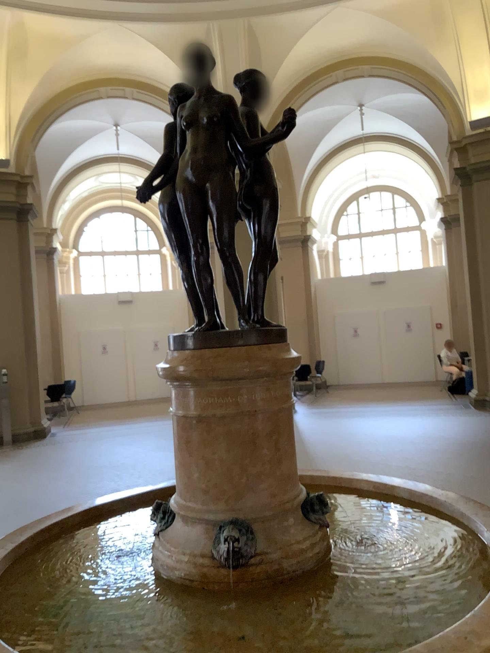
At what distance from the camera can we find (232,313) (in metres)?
1.92

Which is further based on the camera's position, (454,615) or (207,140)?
(207,140)

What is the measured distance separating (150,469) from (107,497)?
2.23 meters

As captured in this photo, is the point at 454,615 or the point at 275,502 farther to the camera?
the point at 275,502

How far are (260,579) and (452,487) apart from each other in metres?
2.34

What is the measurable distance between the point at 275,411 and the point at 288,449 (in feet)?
0.50

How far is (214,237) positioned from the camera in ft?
6.07

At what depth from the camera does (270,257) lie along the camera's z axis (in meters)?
2.09

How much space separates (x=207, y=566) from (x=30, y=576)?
81 centimetres

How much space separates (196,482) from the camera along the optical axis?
6.02 feet

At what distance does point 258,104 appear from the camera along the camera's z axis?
82.1 inches

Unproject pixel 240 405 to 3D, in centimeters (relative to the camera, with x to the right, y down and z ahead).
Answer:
(-2, 27, 181)

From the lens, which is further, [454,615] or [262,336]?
[262,336]

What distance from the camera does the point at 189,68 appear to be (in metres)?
1.90

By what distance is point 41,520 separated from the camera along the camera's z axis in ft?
7.63

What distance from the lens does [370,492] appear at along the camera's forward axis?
2557mm

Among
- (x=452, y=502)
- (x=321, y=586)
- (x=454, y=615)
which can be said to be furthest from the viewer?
(x=452, y=502)

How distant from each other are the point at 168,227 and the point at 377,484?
5.00 feet

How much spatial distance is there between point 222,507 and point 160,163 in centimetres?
123

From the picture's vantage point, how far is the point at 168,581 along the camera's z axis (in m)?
1.80

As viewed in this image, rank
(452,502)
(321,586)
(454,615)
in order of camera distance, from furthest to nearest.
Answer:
(452,502) → (321,586) → (454,615)

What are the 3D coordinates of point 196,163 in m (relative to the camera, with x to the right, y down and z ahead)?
(-0.17, -0.54, 1.84)

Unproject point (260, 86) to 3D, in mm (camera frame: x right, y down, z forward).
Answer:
(55, -908, 2086)
